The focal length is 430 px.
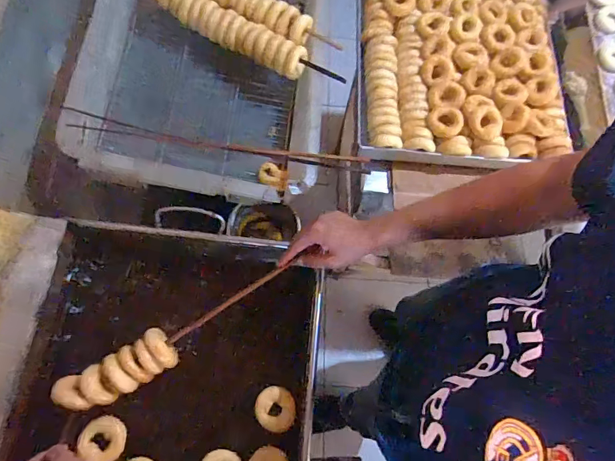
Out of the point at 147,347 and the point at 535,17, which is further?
the point at 535,17

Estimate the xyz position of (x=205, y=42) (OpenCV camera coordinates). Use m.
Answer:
(-0.237, -0.435, 1.000)

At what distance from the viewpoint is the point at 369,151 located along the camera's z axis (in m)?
0.956

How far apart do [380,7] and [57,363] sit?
1.065 metres

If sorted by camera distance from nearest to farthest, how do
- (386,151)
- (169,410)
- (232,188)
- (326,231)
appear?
1. (326,231)
2. (169,410)
3. (232,188)
4. (386,151)

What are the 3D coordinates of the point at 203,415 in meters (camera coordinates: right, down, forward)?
(-0.186, 0.328, 0.735)

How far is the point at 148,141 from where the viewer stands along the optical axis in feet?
2.874

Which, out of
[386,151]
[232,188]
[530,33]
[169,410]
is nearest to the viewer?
[169,410]

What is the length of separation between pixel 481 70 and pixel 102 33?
851 millimetres

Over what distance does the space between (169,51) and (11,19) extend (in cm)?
30.5

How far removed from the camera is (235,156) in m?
0.931

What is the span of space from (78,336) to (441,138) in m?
0.835

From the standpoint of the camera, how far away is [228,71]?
0.995 metres

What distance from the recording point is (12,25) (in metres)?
0.765

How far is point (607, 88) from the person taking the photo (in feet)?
3.242

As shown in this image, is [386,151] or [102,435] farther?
[386,151]

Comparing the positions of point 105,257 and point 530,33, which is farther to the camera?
point 530,33

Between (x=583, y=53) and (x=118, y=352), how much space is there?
3.856ft

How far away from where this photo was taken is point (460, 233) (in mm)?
619

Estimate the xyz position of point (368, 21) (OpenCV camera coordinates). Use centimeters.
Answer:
(15.1, -51.9, 109.4)

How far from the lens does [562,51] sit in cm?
104.1

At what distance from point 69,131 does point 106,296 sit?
1.075ft

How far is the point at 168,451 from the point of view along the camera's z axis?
2.319 ft
